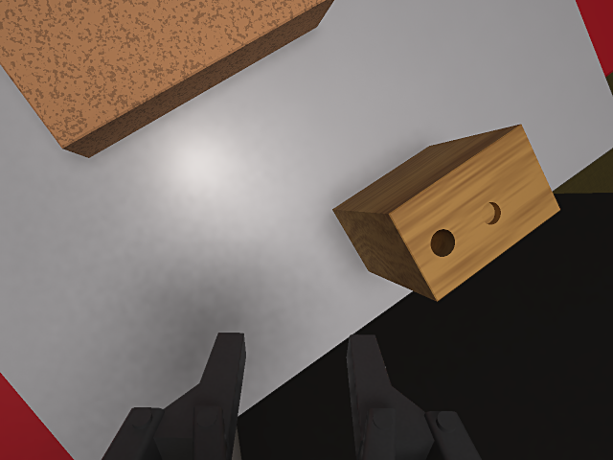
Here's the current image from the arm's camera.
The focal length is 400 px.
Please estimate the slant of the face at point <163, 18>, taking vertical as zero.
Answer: 90°
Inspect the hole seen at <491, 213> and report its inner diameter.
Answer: 1.0 cm
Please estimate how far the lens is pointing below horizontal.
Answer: 75°
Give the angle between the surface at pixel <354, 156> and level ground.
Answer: 0°
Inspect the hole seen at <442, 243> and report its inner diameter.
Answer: 1.2 cm
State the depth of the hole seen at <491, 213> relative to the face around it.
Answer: 0.4 cm
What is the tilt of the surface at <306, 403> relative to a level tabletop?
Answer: 90°
